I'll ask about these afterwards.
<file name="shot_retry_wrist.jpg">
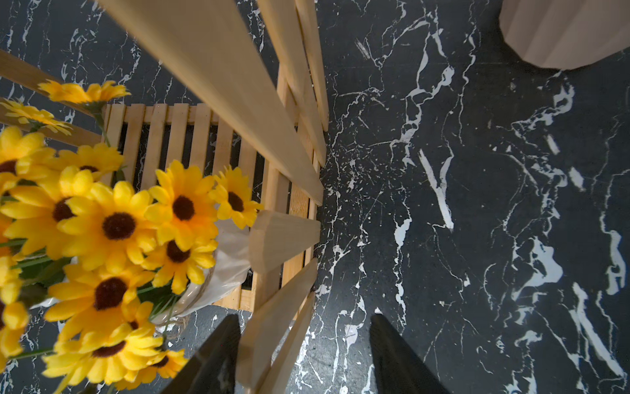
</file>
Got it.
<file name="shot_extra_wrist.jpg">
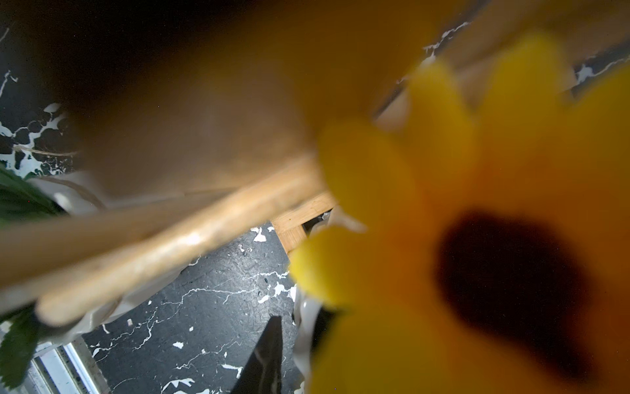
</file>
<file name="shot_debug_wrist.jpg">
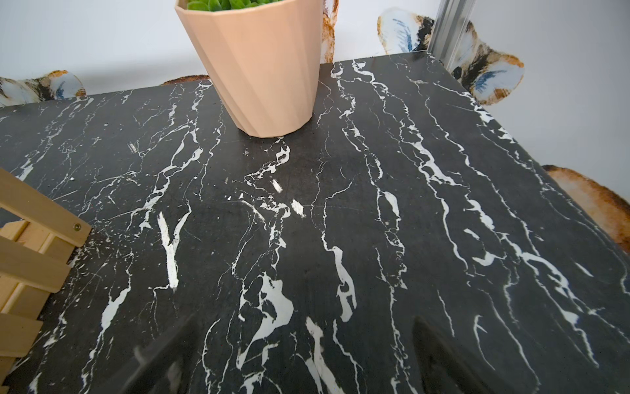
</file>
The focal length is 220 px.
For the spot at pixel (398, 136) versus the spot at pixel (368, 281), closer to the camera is the spot at pixel (368, 281).
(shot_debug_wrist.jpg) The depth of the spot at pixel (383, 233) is 18.5 cm.
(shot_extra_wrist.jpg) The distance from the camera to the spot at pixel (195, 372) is 20.0 cm.
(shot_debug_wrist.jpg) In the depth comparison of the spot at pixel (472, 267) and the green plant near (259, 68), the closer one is the spot at pixel (472, 267).
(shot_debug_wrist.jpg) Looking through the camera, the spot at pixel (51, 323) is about 16.7 cm away.
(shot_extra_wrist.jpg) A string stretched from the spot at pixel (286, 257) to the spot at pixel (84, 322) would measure 11.9 cm.
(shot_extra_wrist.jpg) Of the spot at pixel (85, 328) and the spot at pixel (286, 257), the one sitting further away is the spot at pixel (286, 257).
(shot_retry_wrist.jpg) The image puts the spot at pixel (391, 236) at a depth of 23.0 cm.
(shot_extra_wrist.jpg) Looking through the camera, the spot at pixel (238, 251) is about 18.4 cm away.
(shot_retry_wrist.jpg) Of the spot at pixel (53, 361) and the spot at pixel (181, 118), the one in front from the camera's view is the spot at pixel (53, 361).
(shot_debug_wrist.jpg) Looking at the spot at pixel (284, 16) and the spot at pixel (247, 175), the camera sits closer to the spot at pixel (284, 16).
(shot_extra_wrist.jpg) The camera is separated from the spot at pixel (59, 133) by 18.5 cm.
